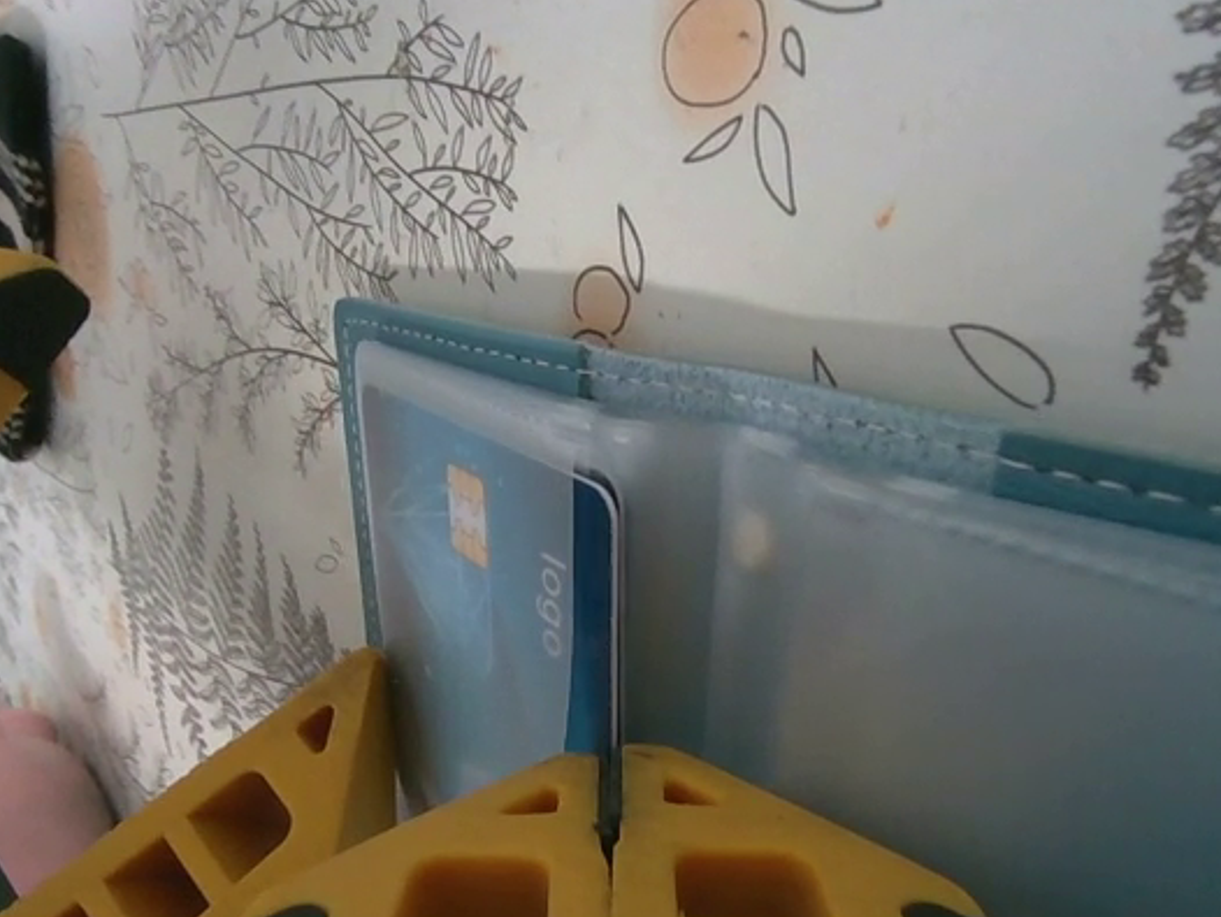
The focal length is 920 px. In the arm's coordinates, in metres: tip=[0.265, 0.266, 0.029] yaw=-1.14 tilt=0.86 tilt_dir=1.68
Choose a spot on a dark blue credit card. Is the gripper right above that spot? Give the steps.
Dark blue credit card: at (500, 611)
Spot straight below the gripper: (695, 756)
Error right in the picture ≈ -0.025 m
Error up in the picture ≈ 0.012 m
Picture right, in the arm's axes = (cos(yaw), sin(yaw)) = (cos(-1.14), sin(-1.14)) = (0.418, -0.909)
Picture up, in the arm's axes = (-sin(yaw), cos(yaw)) = (0.909, 0.418)
Move = error right × picture right + error up × picture up = -0.025 × (0.418, -0.909) + 0.012 × (0.909, 0.418) = (0.000, 0.028) m
New position = tip + move = (0.265, 0.266) + (0.000, 0.028) = (0.265, 0.294) m
Distance to move = √(0.000² + 0.028²) = 0.028 m
Lined up (within 0.02 m)? 0.028 ≥ 0.02, so no
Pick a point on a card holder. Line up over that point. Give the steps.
Card holder: at (1024, 704)
Spot straight below the gripper: (695, 756)
Error right in the picture ≈ 0.034 m
Error up in the picture ≈ 0.017 m
Picture right, in the arm's axes = (cos(yaw), sin(yaw)) = (cos(-1.14), sin(-1.14)) = (0.418, -0.909)
Picture up, in the arm's axes = (-sin(yaw), cos(yaw)) = (0.909, 0.418)
Move = error right × picture right + error up × picture up = 0.034 × (0.418, -0.909) + 0.017 × (0.909, 0.418) = (0.030, -0.024) m
New position = tip + move = (0.265, 0.266) + (0.030, -0.024) = (0.295, 0.242) m
Distance to move = √(0.030² + (-0.024)²) = 0.038 m
Already lined up (within 0.02 m)? 0.038 ≥ 0.02, so no
